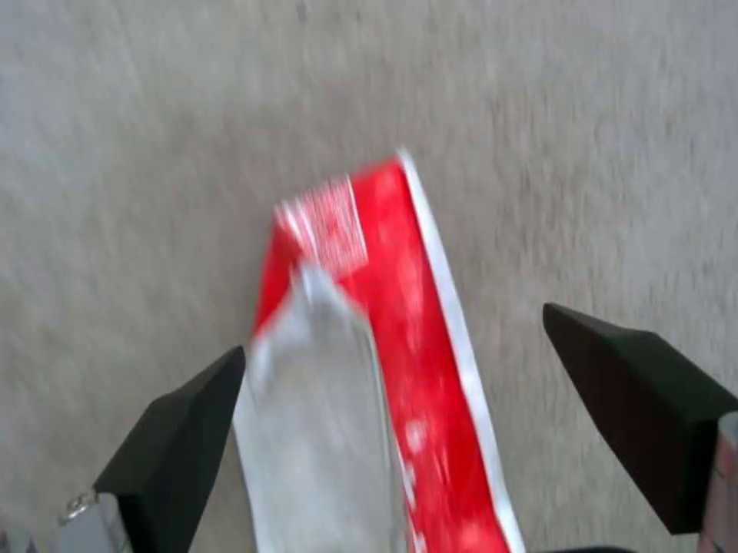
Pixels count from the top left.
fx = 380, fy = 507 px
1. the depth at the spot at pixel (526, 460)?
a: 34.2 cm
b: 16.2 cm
b
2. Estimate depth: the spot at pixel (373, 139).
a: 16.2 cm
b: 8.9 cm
a
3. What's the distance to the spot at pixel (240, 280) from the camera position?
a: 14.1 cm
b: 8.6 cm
a
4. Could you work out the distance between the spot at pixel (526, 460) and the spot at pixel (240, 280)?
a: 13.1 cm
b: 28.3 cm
a
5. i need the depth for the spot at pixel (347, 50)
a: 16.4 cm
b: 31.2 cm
a
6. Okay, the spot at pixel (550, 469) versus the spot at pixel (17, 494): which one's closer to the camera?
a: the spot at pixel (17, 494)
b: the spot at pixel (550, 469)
a
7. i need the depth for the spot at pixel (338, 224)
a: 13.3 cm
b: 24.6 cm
a
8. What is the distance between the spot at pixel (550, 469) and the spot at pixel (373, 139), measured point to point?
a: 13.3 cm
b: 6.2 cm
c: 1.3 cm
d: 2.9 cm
a
